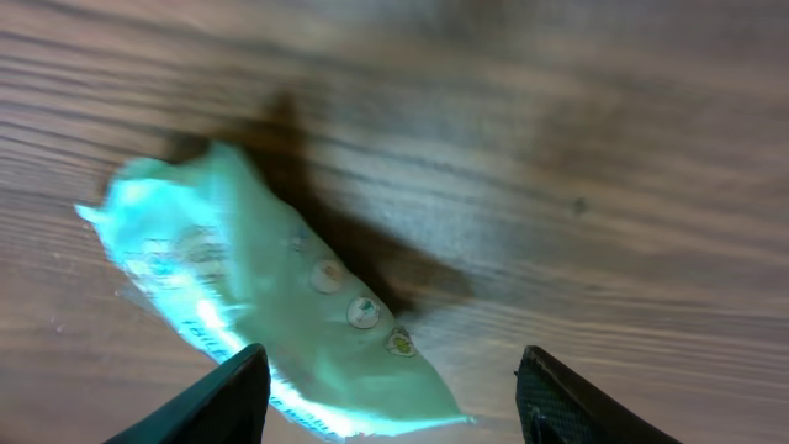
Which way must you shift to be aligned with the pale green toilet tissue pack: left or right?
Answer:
Hmm, left.
